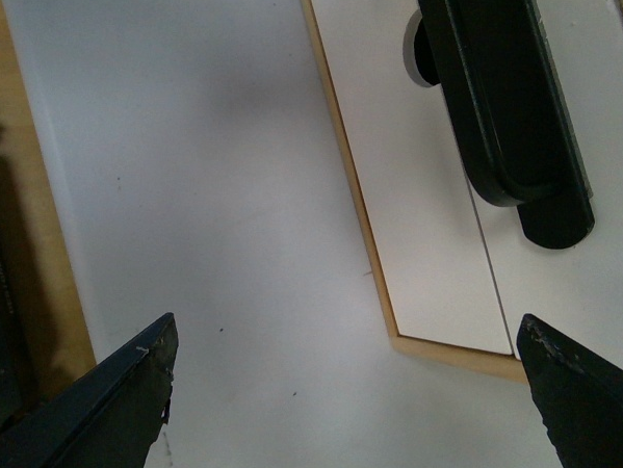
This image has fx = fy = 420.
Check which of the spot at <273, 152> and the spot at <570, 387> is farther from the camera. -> It's the spot at <273, 152>.
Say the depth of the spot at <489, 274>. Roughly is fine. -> Around 205mm.
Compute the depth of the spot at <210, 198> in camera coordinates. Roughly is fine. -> I'd say 277mm.
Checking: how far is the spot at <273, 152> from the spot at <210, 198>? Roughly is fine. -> Roughly 57mm in a straight line.
